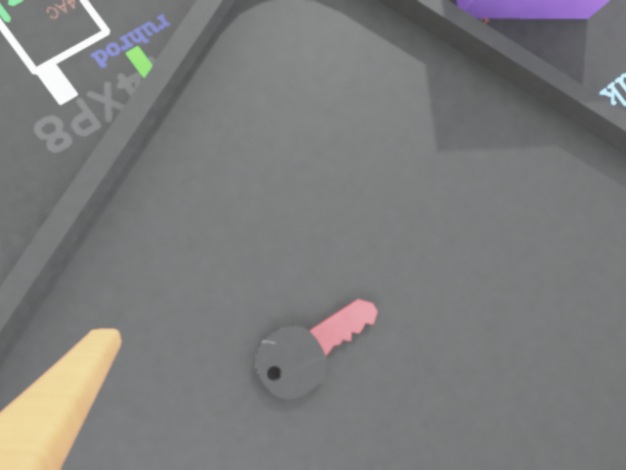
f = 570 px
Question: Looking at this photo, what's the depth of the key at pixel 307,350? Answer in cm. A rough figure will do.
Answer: Maybe 16 cm.

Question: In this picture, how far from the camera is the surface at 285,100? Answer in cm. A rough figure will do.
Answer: The surface at 285,100 sits about 17 cm away.

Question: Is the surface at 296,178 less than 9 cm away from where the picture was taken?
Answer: No

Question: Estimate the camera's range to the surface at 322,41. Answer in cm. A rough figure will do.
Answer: It's about 17 cm away.

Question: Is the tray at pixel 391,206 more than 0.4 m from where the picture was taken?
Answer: No

